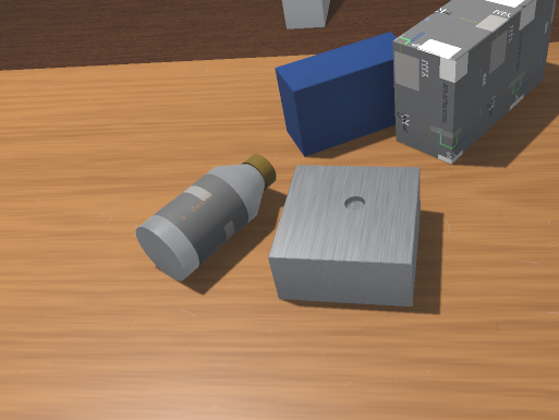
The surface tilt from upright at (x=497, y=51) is 0 deg.
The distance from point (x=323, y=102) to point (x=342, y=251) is 7.1 inches.
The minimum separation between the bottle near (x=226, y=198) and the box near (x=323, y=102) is 2.2 inches.
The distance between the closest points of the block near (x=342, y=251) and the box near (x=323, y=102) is 2.7 inches.
